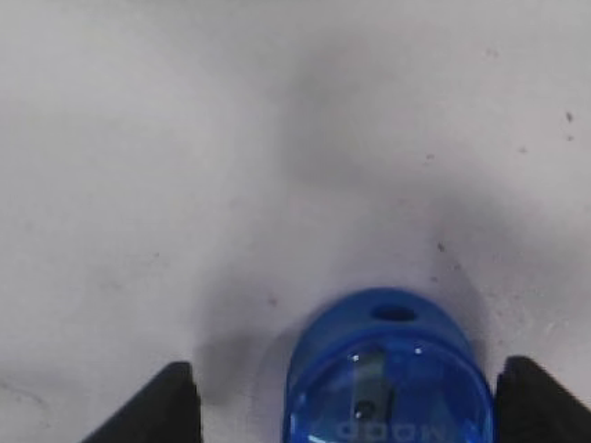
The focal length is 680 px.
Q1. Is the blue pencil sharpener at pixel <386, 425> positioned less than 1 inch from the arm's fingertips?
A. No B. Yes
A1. B. Yes

